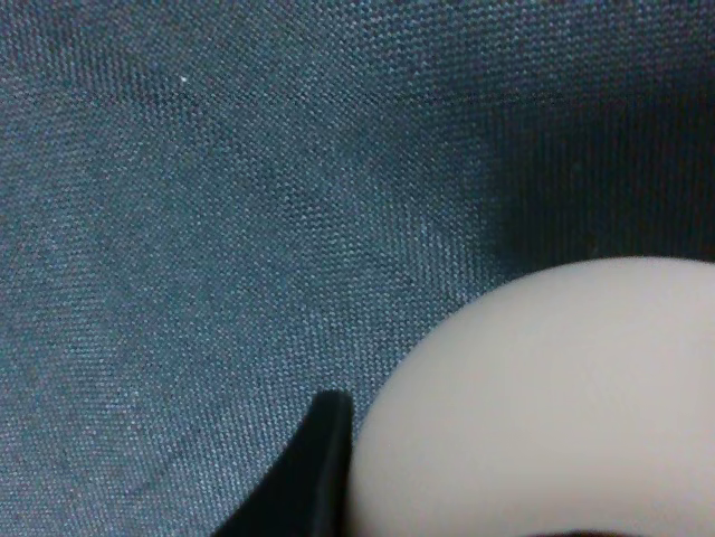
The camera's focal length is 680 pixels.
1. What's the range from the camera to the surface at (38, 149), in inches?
It's 7.2 in away.
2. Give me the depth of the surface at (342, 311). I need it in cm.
It's roughly 18.5 cm from the lens.
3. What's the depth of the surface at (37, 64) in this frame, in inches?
It's about 6.9 in away.
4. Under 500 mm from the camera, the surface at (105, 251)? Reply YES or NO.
YES
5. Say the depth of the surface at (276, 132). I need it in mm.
The depth is 172 mm.
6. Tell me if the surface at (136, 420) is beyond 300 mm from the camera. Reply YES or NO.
NO
